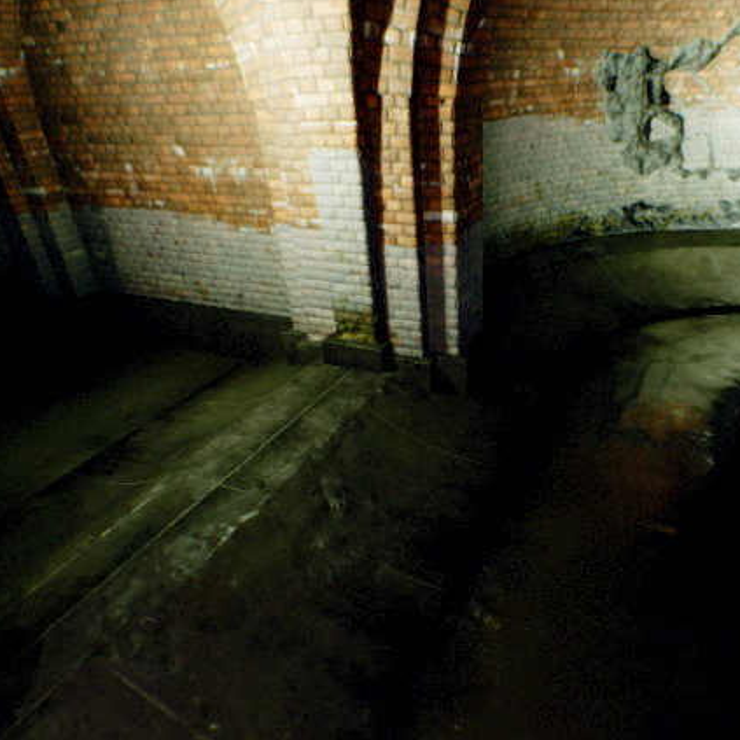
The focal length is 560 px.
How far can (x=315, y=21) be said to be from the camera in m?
4.02

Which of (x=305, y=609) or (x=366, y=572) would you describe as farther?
(x=366, y=572)

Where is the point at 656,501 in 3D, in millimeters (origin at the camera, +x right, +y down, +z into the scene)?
(2161, 987, 3925)

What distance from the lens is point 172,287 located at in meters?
6.99

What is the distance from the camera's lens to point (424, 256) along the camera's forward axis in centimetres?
479

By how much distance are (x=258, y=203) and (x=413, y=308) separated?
205cm

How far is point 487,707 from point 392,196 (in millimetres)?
3623

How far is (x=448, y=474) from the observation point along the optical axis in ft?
13.9

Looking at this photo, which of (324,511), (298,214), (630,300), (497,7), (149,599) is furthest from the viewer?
(630,300)

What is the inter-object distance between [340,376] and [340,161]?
5.94 ft

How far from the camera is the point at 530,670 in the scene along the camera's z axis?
9.54 ft

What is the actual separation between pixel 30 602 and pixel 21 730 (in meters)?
0.78

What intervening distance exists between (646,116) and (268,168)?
16.9 ft

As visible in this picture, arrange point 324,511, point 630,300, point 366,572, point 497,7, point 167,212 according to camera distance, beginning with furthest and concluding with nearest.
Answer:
point 630,300 > point 167,212 > point 497,7 > point 324,511 > point 366,572

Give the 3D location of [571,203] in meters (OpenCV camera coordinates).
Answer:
(2.76, -2.25, 7.40)

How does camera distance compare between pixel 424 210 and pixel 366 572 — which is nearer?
pixel 366 572

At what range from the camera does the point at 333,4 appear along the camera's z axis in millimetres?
3889

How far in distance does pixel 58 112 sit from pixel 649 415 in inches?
271

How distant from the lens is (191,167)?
603 cm

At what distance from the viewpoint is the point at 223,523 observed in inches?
140

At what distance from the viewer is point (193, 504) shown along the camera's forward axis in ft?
12.4

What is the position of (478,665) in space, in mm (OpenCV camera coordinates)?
(609, 1639, 2982)

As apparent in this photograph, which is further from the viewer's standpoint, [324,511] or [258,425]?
[258,425]
